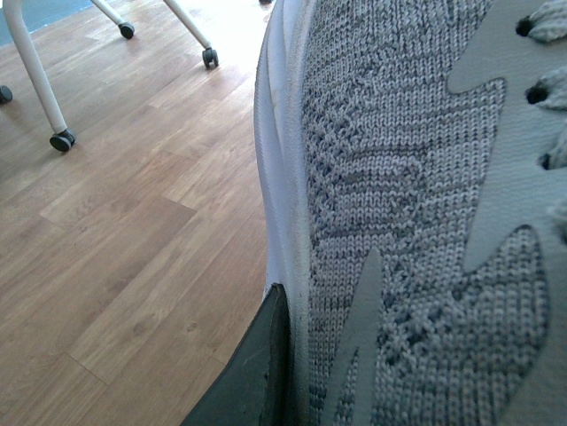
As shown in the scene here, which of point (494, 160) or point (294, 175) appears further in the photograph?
point (294, 175)

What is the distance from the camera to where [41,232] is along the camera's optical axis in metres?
0.754

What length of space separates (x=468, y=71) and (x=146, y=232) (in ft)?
2.400

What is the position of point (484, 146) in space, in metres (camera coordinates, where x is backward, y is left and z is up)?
(-0.066, -0.038, 0.013)

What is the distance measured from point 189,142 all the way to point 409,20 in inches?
33.97

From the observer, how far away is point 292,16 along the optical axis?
0.382 feet

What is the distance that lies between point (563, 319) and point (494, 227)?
1.7 centimetres

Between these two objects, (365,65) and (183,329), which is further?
(183,329)

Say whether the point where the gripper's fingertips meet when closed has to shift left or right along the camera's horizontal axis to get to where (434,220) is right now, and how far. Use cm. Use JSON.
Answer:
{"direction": "right", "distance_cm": 2.0}

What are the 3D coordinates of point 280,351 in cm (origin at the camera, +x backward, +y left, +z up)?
(-7.1, 0.1, -2.7)

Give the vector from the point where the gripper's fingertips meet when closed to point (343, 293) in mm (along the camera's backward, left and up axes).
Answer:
(28, -4, 6)

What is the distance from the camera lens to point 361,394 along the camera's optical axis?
0.217 ft

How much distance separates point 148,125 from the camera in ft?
3.137

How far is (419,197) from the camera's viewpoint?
70 mm

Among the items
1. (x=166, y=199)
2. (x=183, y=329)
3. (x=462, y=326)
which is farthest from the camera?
(x=166, y=199)

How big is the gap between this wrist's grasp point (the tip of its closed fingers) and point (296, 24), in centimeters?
8.3

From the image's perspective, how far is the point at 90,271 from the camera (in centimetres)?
67.9

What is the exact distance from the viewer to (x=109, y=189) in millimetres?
815

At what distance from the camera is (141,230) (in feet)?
2.402

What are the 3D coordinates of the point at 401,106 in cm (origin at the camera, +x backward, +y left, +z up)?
(-7.8, -2.6, 2.4)

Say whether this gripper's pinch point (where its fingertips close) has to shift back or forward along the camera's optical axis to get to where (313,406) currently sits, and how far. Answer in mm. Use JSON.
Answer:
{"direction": "back", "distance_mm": 29}

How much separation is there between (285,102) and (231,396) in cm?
7.9

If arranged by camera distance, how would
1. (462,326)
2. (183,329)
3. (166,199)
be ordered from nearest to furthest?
(462,326) < (183,329) < (166,199)

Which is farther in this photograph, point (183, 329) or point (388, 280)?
point (183, 329)

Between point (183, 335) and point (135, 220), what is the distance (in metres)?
0.294

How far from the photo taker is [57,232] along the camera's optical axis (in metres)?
0.748

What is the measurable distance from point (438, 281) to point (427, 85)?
42 mm
